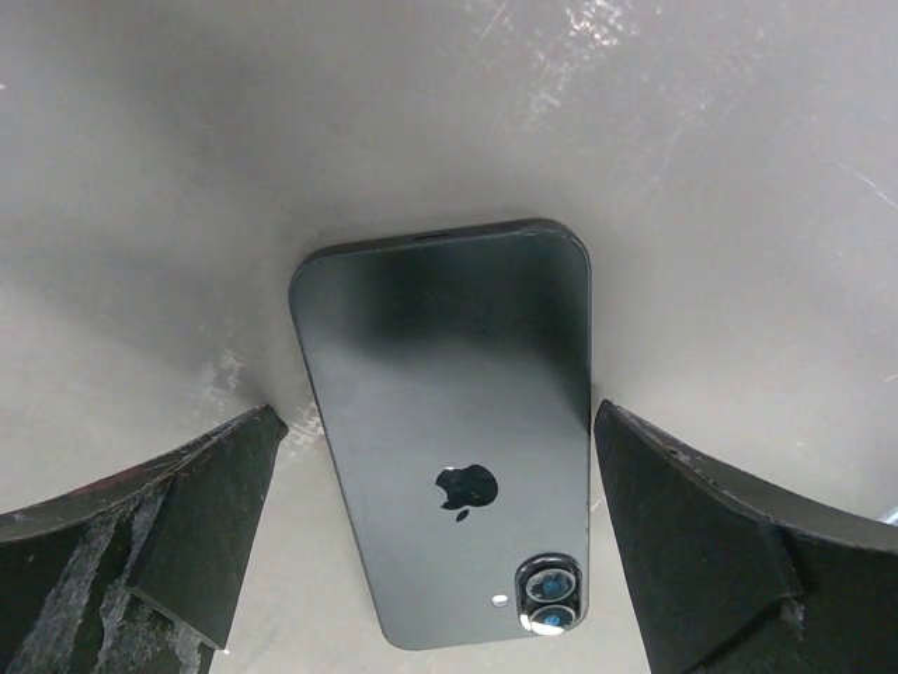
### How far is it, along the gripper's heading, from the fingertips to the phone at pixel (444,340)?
around 0.7 cm

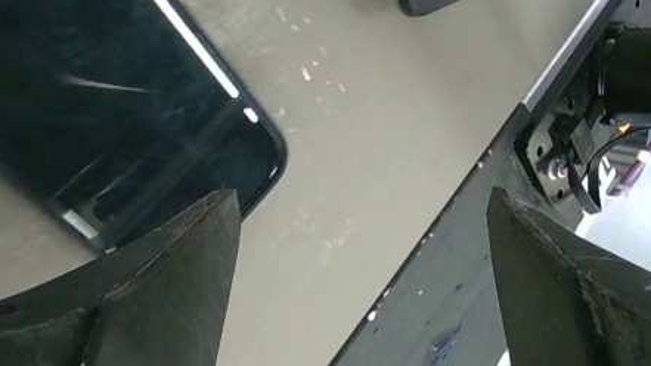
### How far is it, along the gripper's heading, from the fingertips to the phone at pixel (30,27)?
around 4.4 cm

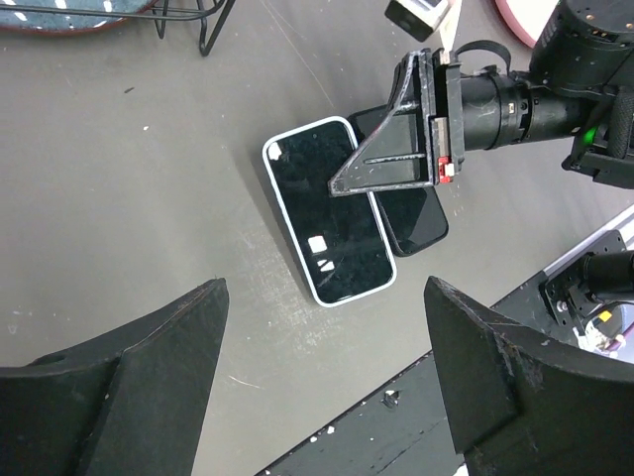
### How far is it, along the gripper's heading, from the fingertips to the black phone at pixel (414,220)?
around 18.6 cm

